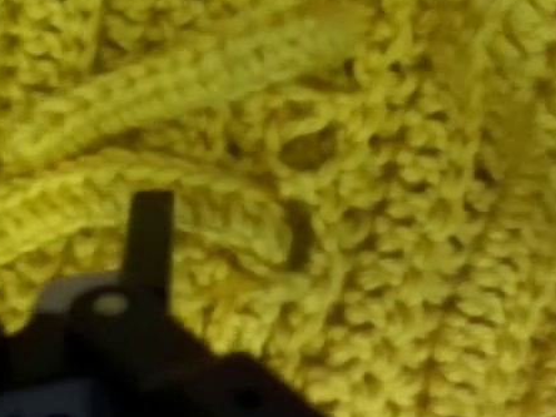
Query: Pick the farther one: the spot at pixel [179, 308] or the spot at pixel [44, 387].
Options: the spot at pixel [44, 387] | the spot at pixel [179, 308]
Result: the spot at pixel [179, 308]
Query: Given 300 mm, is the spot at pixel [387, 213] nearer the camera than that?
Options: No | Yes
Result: Yes
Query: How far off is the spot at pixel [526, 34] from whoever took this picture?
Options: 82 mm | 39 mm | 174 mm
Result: 174 mm
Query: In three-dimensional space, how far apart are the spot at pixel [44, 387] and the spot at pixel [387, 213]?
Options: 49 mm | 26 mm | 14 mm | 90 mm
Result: 90 mm
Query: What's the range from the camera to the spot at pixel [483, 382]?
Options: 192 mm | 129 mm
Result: 192 mm
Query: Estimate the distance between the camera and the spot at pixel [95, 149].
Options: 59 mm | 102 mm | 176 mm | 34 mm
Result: 176 mm
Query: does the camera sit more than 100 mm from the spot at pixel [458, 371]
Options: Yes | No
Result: Yes
